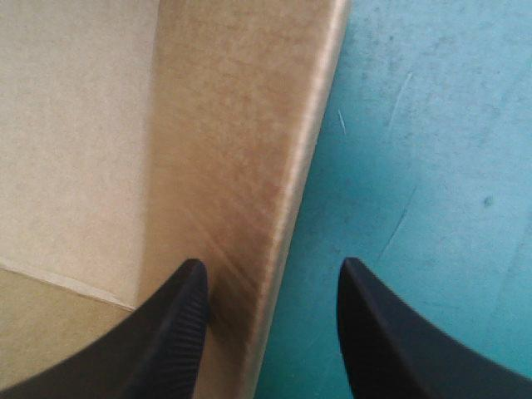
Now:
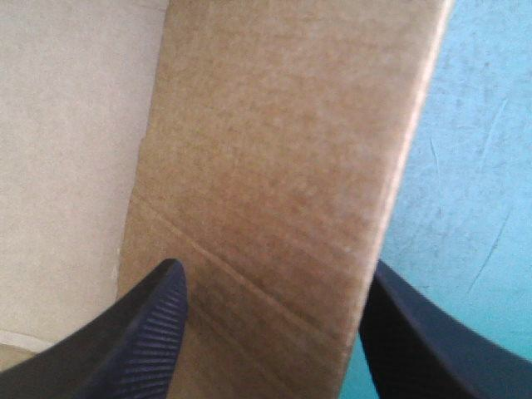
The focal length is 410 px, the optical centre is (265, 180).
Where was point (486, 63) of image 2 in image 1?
[391, 37]
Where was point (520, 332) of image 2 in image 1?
[433, 302]
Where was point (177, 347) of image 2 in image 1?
on the gripper
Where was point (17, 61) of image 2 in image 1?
out of view
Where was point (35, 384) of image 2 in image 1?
on the gripper
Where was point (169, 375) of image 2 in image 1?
on the gripper
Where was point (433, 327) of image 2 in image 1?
on the gripper
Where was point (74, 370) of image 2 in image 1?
on the gripper
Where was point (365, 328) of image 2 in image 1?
on the gripper
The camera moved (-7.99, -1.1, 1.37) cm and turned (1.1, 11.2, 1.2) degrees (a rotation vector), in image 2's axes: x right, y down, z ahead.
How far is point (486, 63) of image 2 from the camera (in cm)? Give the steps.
Match in image 1: (391, 37)
Lens distortion: small
Corrected for the turn = (391, 37) rotated by (-1.1, -11.2, -1.2) degrees = (304, 49)
Disparity in x = 304 - 486 = -182 px
Pixels from centre = 304 - 265 = 39 px
Depth = (focal length · move right - pixels from centre · move ahead) / disparity = (410 · (-7.99) - 39 · 1.37) / (-182) = (-3275.9 - 53.43) / (-182) = -3329.33 / (-182) = 18.3 cm
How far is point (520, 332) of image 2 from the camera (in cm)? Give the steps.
Match in image 1: (433, 302)
Lens distortion: small
Corrected for the turn = (433, 302) rotated by (-1.1, -11.2, -1.2) degrees = (348, 301)
Disparity in x = 348 - 520 = -172 px
Pixels from centre = 348 - 265 = 83 px
Depth = (focal length · move right - pixels from centre · move ahead) / disparity = (410 · (-7.99) - 83 · 1.37) / (-172) = (-3275.9 - 113.71) / (-172) = -3389.61 / (-172) = 19.7 cm
